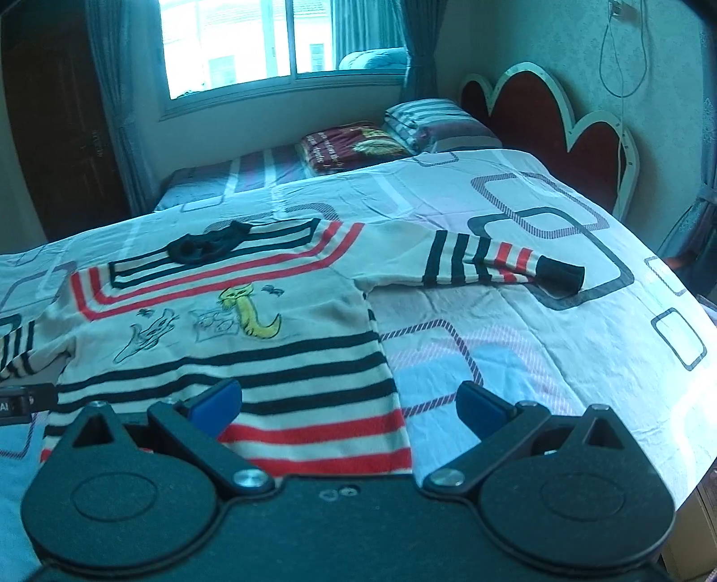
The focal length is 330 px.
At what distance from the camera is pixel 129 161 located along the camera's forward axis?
1540 millimetres

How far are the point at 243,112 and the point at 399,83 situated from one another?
1.00 metres

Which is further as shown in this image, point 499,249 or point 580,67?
point 580,67

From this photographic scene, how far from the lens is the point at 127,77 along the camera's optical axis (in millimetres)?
1236

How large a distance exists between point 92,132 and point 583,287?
2.43 meters

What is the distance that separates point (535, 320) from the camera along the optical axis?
331 millimetres

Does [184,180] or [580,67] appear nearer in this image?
[580,67]

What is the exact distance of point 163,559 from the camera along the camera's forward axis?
0.03 metres

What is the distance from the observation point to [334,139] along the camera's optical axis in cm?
158.1

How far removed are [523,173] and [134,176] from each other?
2019 millimetres

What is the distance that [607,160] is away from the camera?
0.99 meters

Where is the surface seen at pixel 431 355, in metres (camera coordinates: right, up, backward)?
(0.079, -0.049, -0.319)

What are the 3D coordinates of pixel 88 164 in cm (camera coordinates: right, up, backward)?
(-169.6, 90.8, -150.2)

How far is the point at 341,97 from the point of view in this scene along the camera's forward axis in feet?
5.82

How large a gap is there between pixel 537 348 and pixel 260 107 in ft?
6.58

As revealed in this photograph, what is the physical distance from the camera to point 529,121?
137.9 cm

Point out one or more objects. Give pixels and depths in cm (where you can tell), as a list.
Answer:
- red scalloped headboard (542, 116): 127.4 cm
- window (278, 40)

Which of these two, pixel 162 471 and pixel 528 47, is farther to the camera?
pixel 528 47
